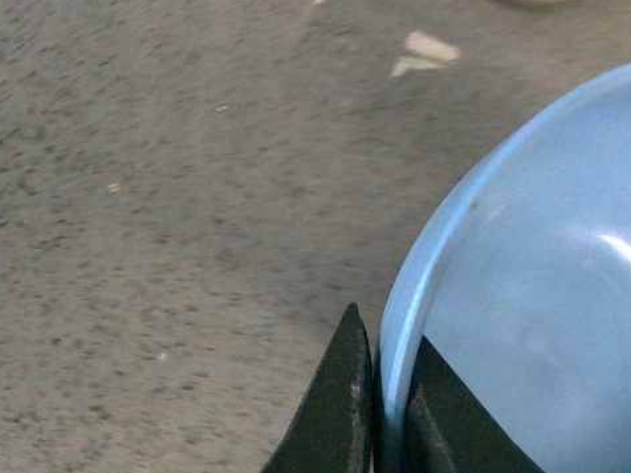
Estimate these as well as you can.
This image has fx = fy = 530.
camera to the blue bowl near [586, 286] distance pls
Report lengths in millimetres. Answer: 137 millimetres
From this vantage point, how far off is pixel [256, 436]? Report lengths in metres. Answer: 0.183 metres
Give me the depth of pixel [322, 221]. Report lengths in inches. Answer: 8.1 inches
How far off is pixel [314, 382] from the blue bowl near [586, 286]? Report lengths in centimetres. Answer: 9.2 centimetres
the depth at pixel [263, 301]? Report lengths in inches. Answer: 7.6 inches
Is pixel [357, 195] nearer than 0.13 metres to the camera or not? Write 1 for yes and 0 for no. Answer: 0
